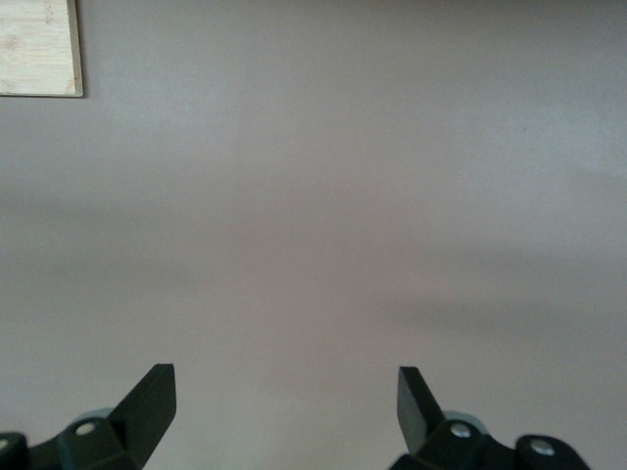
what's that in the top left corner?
a light wooden board
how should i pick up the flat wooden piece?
grip it by one of its edges and keep it level as you lift.
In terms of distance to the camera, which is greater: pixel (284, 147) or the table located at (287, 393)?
the table located at (287, 393)
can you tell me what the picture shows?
a mostly empty grey surface with the corner of a pale wooden board at the top left and two black gripper fingers at the bottom.
